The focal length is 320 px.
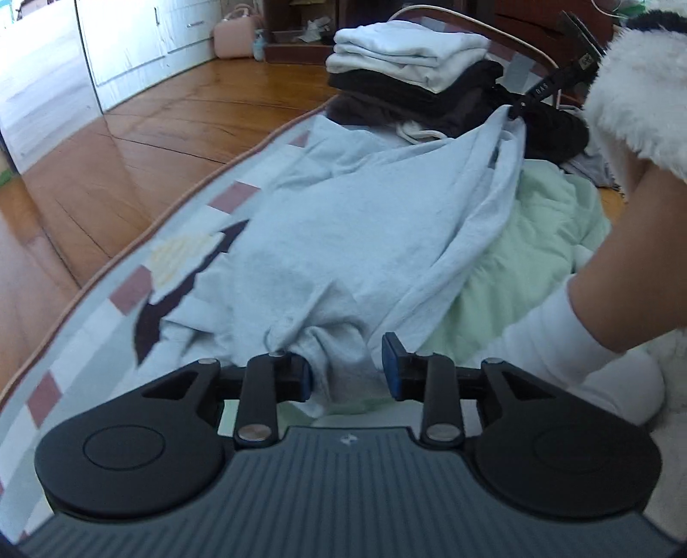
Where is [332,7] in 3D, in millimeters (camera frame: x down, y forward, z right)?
(-1206, 1035, -70)

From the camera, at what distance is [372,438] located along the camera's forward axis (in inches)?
2.47

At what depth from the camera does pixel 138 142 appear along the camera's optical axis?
2.321ft

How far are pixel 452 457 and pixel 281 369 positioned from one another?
0.214ft

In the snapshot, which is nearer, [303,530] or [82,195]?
[303,530]

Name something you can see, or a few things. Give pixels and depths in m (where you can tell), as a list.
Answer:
- wood floor (142, 142): 0.709 m
- light green cloth (528, 258)
- pale blue garment (339, 241)
- checked rug (241, 195)

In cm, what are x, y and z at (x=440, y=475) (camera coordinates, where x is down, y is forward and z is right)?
(3.6, 5.0, 1.7)

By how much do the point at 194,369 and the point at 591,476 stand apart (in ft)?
0.355

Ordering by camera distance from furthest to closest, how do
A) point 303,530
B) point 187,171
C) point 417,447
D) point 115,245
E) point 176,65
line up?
point 176,65 > point 187,171 > point 115,245 > point 417,447 > point 303,530

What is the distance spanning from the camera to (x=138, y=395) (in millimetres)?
68

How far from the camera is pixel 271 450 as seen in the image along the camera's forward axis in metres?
0.057

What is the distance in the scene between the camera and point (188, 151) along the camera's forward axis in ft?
2.143

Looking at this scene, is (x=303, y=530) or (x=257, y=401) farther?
(x=257, y=401)

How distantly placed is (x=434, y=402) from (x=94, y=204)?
2.365 feet

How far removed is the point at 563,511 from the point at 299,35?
5.655ft

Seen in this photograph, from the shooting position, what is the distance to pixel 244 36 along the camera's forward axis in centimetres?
123.4

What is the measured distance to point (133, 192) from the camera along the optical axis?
1.742 feet

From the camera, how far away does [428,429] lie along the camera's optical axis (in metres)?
0.064
